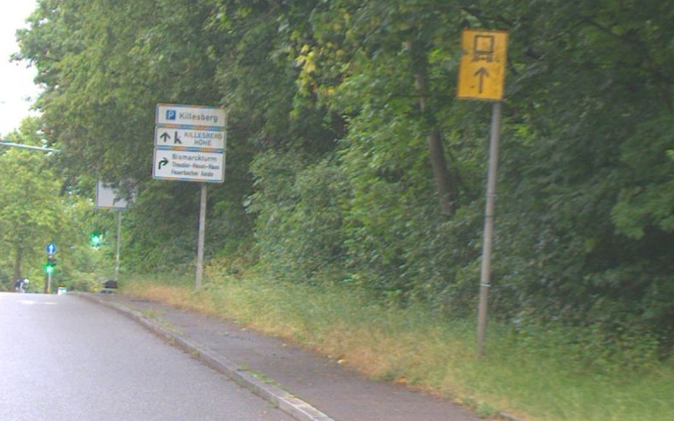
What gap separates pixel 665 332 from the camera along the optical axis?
90.6ft

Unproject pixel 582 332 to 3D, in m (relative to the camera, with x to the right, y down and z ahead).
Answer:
(2.32, 1.16, 28.45)

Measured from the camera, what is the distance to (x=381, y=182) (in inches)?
1578

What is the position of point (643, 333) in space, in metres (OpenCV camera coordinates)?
(2.91, 1.16, 28.49)

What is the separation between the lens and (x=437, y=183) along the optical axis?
39.8 meters

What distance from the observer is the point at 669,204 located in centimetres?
2659

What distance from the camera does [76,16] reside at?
7249cm

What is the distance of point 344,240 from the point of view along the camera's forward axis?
46838mm

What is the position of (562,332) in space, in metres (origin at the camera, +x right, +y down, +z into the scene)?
(2.14, 1.15, 28.43)

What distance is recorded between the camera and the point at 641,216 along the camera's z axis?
27507 millimetres

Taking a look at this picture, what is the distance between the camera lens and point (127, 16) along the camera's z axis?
61.7 metres

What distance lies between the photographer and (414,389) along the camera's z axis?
25.8 meters

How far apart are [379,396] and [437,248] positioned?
1501cm

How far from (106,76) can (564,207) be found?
3469cm
